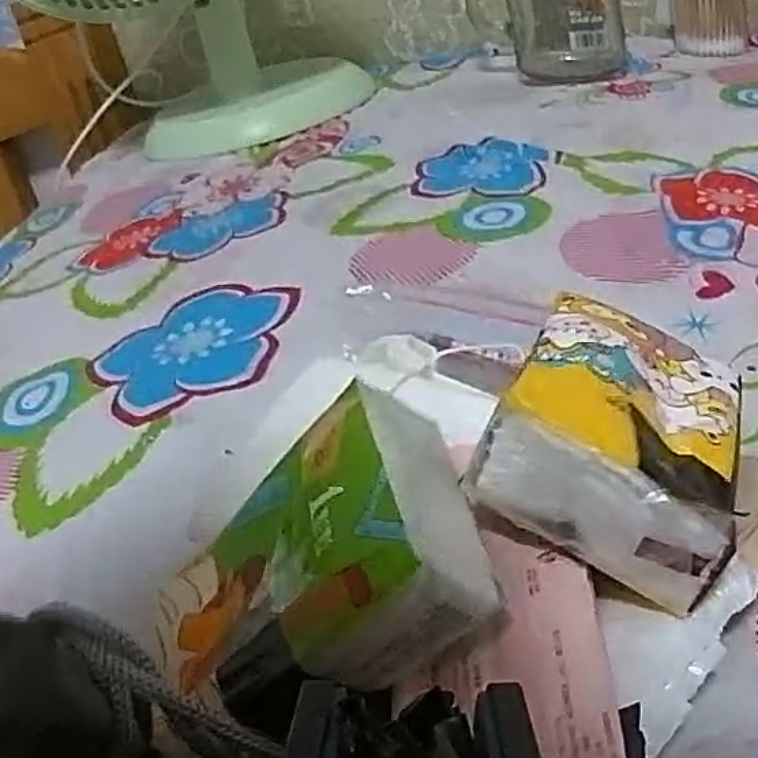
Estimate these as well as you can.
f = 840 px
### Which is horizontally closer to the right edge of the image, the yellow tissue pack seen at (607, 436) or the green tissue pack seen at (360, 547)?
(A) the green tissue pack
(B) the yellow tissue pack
(B) the yellow tissue pack

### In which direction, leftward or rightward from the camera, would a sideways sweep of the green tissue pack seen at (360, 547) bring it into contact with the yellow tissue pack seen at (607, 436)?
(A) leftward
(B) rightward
(B) rightward

